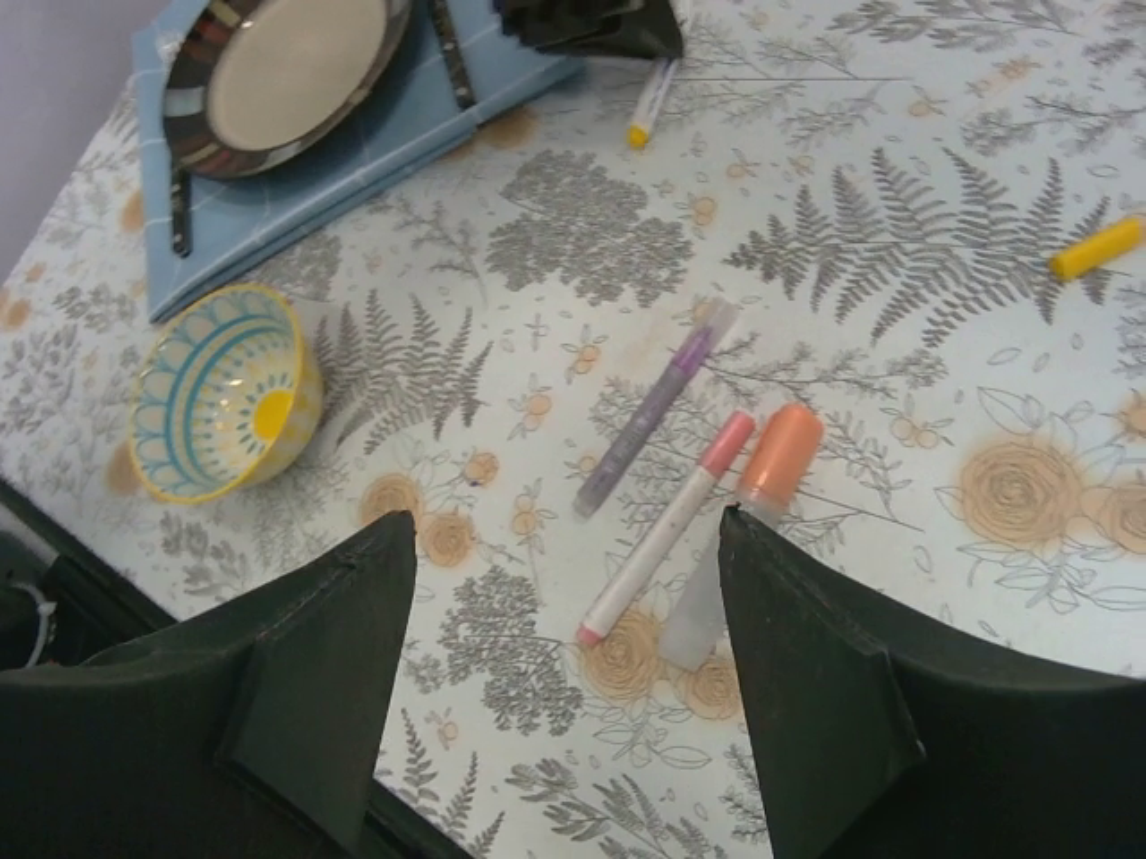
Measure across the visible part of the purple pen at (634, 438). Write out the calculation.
Actual size ≈ 12.3 cm
Opposite edges: (581, 516), (726, 303)
Size in pixels = √((726 − 581)² + (516 − 303)²) = 258 px
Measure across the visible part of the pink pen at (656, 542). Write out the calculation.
Actual size ≈ 12.3 cm
Opposite edges: (583, 643), (749, 417)
Size in pixels = √((749 − 583)² + (643 − 417)²) = 280 px
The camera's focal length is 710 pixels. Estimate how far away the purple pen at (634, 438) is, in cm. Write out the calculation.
Depth = focal length × actual size / size in pixels = 710 × 12.3 / 258 = 33.8 cm
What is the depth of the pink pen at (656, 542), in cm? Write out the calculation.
Depth = focal length × actual size / size in pixels = 710 × 12.3 / 280 = 31.2 cm
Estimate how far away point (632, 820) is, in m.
0.286
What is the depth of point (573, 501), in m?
0.337
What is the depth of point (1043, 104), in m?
0.311
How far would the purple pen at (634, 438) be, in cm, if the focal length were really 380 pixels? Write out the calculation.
Depth = focal length × actual size / size in pixels = 380 × 12.3 / 258 = 18.1 cm
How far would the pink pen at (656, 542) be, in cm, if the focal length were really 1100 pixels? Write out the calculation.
Depth = focal length × actual size / size in pixels = 1100 × 12.3 / 280 = 48.3 cm
